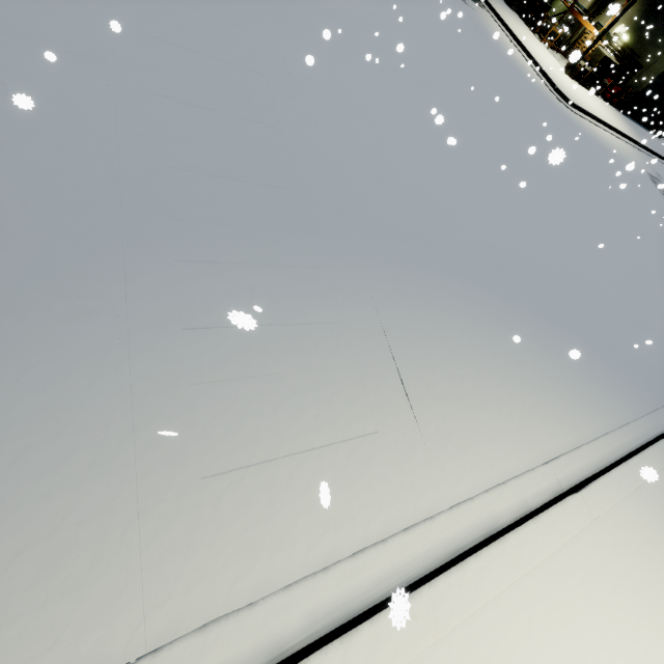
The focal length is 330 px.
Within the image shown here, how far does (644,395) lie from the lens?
6.98 metres

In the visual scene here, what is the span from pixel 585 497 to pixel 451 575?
100 inches

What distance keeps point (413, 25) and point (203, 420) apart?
15372 millimetres

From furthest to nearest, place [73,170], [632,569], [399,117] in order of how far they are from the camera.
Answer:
[399,117], [632,569], [73,170]

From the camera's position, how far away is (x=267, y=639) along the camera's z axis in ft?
8.00

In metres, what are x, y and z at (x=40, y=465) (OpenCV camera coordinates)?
(-2.08, 0.95, 2.38)

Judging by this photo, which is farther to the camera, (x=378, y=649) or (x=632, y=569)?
(x=632, y=569)

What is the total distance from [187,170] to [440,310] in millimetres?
4042

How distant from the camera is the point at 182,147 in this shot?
434 cm

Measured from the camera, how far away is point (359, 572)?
2.92 metres

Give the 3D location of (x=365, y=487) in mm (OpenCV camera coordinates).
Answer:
(343, 1578, 3377)

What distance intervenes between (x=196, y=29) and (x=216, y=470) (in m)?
7.16

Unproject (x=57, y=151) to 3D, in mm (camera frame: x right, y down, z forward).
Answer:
(-2914, -1911, 3525)

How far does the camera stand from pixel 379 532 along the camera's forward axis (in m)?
3.23

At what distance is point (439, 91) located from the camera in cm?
991

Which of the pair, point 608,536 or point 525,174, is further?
point 525,174

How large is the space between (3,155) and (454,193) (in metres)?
7.30

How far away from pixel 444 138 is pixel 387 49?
144 inches

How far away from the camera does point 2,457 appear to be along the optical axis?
2309mm

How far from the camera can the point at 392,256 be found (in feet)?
17.3

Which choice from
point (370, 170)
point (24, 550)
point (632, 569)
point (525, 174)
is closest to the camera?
point (24, 550)

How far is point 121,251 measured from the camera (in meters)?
3.35

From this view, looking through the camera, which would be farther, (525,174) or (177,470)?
(525,174)
